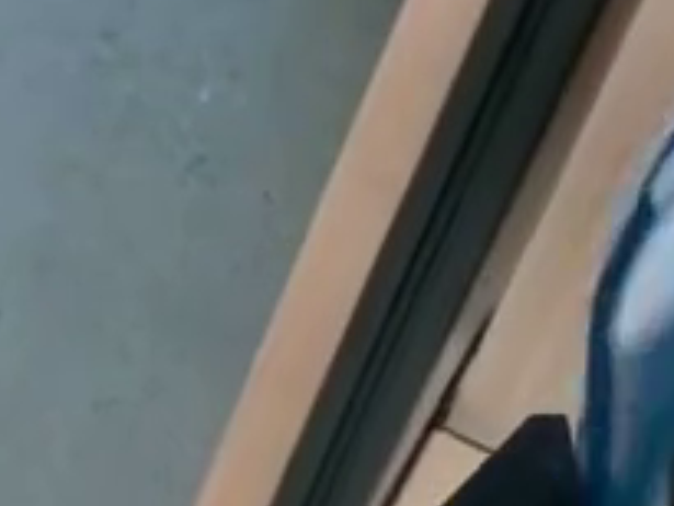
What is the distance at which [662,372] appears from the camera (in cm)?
9.3

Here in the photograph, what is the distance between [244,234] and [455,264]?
0.900 m

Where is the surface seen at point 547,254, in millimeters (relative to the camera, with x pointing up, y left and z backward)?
(0, -40, -195)

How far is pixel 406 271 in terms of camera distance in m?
0.207

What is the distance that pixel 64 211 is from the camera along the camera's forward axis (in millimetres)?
1152

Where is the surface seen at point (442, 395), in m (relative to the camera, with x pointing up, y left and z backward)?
(-0.030, -0.022, -0.219)

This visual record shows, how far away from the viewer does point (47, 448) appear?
122.8cm

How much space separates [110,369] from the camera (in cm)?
118.0

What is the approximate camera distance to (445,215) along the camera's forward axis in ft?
0.657

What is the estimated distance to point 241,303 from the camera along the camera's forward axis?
1115 mm

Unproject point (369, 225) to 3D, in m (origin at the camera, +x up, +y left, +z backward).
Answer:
(0.005, -0.007, -0.209)

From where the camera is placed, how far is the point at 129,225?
1.133 meters

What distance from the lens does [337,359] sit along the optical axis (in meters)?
0.221
